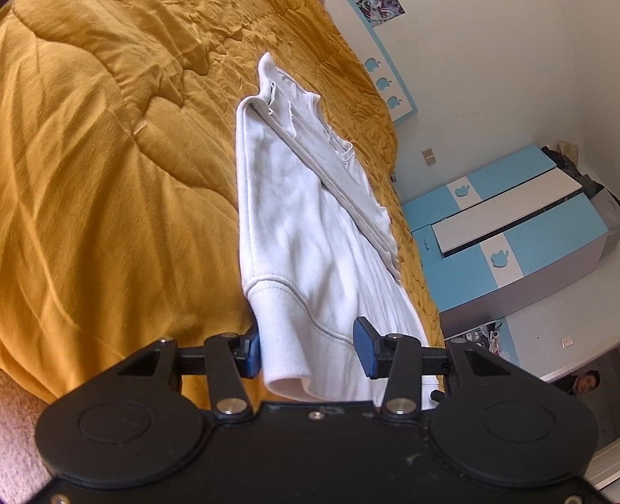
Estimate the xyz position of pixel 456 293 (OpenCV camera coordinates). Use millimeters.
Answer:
(965, 303, 1887)

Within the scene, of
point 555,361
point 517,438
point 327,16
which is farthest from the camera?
point 555,361

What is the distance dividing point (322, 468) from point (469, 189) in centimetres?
269.2

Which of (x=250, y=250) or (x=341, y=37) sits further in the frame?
(x=341, y=37)

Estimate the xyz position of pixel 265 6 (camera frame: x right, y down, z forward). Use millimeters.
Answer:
(-231, -1025, 873)

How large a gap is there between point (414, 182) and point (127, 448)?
9.018 feet

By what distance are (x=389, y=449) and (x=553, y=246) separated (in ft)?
7.324

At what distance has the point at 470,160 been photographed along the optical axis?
7.696 feet

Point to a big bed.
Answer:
(97,175)

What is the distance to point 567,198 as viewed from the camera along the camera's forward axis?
1.632 m

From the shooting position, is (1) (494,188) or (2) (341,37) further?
(1) (494,188)

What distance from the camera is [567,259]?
1.505m

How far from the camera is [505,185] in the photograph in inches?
82.13

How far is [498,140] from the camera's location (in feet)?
7.094

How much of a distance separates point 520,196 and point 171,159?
8.207 ft

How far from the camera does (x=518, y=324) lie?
6.341 ft

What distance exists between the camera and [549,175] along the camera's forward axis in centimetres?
183.0

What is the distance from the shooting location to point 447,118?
2067 millimetres
